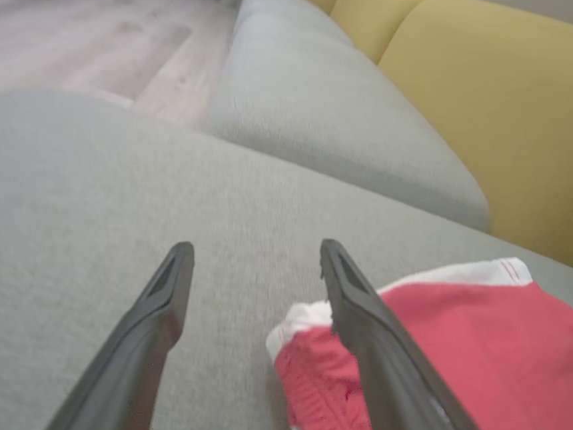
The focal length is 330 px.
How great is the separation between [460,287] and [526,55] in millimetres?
776

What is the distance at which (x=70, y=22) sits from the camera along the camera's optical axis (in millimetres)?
1380

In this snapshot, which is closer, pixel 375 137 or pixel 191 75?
pixel 375 137

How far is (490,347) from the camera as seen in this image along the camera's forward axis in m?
0.228

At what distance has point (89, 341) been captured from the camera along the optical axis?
5.65 inches

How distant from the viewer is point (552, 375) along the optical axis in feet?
0.730

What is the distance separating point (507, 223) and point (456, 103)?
39.4 centimetres

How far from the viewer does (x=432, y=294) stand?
0.244m

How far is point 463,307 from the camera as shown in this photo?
0.244m

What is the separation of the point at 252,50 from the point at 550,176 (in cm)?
66.9

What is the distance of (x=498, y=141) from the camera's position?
0.754m

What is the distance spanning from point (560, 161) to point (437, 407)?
29.15 inches

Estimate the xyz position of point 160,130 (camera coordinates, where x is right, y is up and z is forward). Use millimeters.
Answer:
(-127, 86, 320)

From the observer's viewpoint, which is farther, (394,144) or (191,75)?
(191,75)

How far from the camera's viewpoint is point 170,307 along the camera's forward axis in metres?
0.076

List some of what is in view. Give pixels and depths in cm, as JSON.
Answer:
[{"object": "garment", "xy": [494, 355], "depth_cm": 22.3}]

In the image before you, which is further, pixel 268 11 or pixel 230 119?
pixel 268 11

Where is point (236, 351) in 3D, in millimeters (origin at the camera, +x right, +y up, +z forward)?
(-27, -72, 169)
